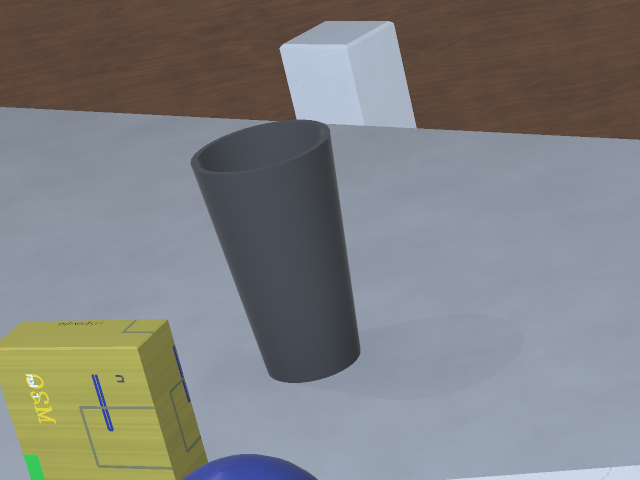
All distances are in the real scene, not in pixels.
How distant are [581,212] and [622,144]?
96mm

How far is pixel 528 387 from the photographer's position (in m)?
0.809

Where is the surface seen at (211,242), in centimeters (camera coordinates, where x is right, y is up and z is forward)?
(-6.3, -0.1, 106.3)

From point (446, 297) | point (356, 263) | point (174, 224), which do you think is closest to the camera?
point (446, 297)

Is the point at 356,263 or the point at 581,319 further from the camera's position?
the point at 356,263

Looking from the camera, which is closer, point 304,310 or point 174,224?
point 304,310

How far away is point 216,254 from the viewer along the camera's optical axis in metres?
1.044

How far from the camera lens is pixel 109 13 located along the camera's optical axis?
366.7cm

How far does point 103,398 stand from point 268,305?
0.375 feet

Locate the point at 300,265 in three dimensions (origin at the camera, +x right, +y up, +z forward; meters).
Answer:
(-0.009, -0.012, 0.837)

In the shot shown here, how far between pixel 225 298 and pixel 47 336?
0.711 ft

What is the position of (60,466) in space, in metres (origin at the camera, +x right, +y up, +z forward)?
(-0.112, -0.098, 0.789)

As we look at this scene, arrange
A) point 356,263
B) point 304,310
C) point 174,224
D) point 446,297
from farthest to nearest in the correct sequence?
point 174,224 → point 356,263 → point 446,297 → point 304,310

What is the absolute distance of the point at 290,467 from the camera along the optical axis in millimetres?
646

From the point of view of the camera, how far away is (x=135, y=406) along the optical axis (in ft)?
2.481

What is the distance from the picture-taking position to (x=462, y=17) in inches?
142.25

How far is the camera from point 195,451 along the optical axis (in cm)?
77.9

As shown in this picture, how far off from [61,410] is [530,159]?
1.296 ft

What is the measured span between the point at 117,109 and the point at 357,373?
2.935 meters

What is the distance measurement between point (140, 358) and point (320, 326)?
131 mm

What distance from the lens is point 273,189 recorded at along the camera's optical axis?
81.9 cm

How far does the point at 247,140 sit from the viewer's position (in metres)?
0.874
